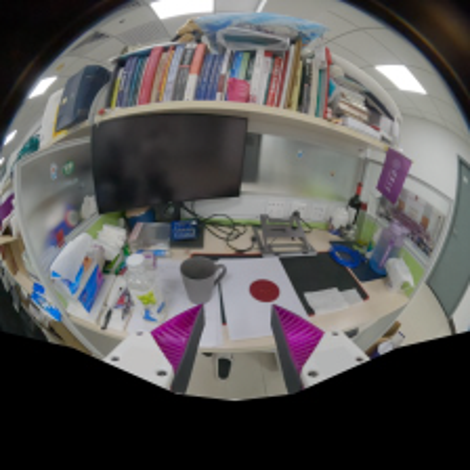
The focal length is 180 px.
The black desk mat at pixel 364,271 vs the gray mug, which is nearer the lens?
the gray mug
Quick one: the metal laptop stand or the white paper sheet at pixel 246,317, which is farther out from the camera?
the metal laptop stand
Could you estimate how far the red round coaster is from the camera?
49.8 cm
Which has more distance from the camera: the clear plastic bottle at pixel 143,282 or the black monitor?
the black monitor
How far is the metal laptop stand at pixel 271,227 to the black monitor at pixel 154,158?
53.7 cm
